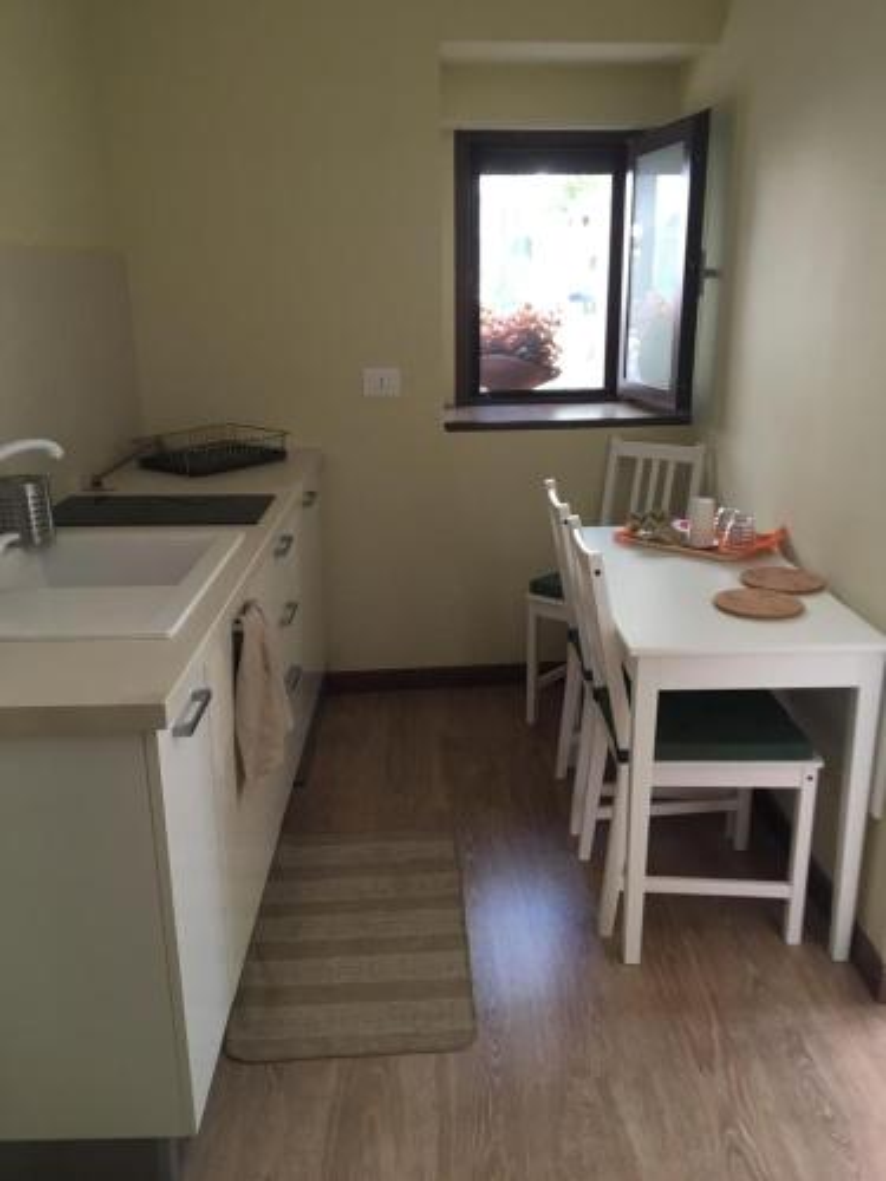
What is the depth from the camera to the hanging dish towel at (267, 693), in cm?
193.3
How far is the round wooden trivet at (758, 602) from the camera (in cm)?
218.4
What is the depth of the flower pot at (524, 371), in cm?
375.8
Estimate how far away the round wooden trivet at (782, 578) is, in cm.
234.4
